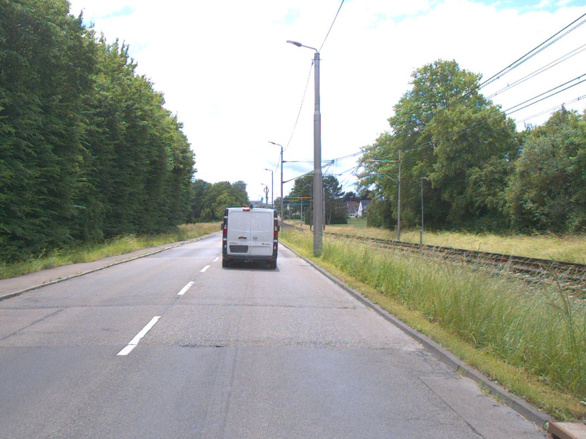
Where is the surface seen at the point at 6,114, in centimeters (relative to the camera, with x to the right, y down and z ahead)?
(-1083, -381, 2404)

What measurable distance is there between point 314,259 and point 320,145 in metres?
5.27

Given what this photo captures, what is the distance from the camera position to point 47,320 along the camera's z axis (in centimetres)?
1017

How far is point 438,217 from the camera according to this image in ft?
262

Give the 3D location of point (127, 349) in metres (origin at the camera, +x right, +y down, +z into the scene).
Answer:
(-1.99, 1.50, 7.68)

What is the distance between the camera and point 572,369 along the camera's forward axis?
19.8ft

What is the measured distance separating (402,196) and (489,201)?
20111mm

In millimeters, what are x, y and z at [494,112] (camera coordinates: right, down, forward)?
(18987, -9673, 61995)

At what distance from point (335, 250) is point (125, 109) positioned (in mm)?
24839

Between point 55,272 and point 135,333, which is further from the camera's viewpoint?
point 55,272

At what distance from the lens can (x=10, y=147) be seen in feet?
71.9

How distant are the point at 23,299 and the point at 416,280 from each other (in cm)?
809

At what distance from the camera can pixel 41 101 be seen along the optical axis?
89.7ft

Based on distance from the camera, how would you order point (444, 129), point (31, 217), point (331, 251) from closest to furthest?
point (331, 251), point (31, 217), point (444, 129)

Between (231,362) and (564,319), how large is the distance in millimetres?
3447

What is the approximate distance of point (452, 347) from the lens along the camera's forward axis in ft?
26.1

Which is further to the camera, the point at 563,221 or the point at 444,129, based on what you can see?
the point at 444,129

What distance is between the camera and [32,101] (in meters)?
24.6

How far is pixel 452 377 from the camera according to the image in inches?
264

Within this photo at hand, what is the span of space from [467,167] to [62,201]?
43.7m

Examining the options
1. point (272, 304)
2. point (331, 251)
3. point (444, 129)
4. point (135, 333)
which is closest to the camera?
point (135, 333)

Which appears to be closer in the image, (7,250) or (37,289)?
(37,289)

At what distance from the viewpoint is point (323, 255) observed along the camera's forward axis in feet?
84.6
